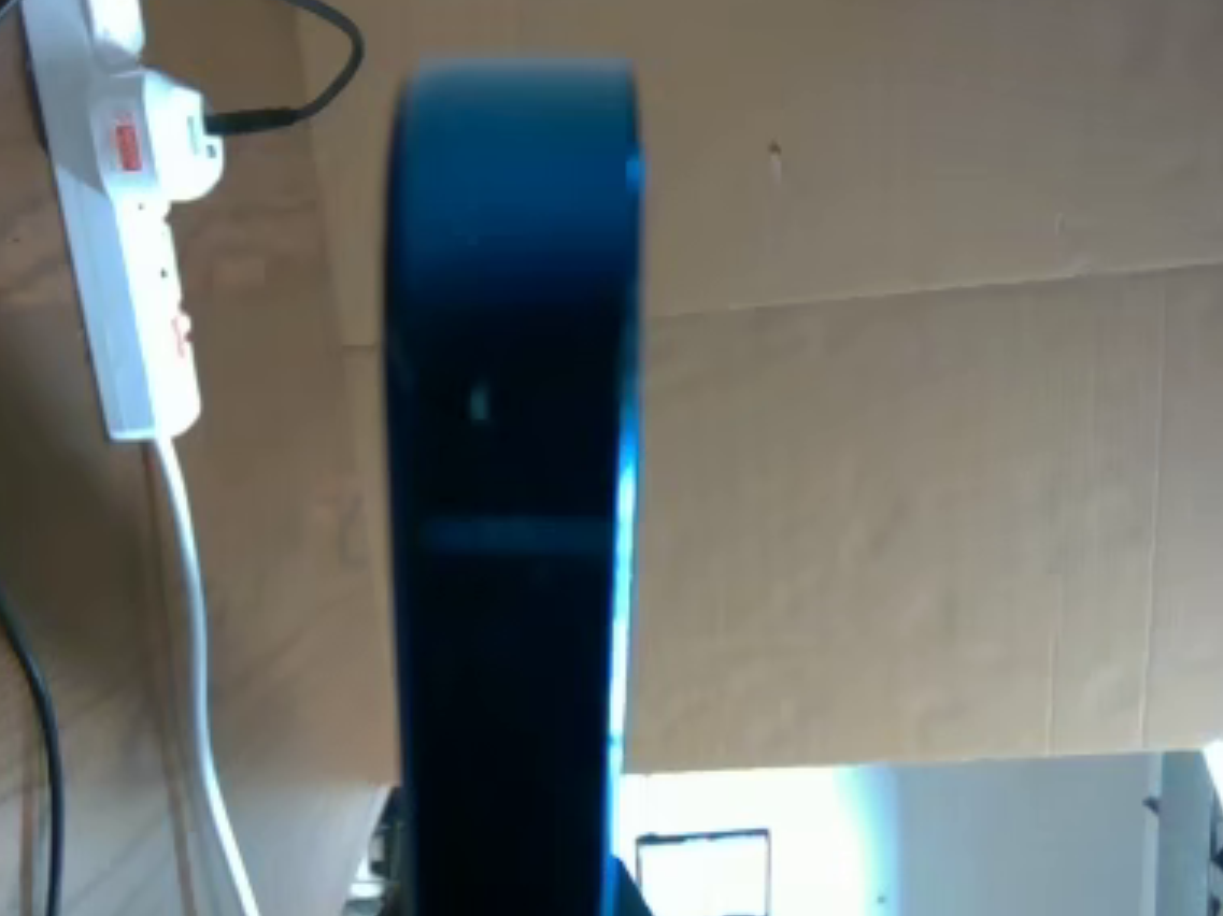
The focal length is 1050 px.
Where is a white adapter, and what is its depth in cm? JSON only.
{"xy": [124, 117], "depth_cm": 40.7}
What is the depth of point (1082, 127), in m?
0.78
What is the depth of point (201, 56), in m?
0.62
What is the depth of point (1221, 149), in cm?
77.0
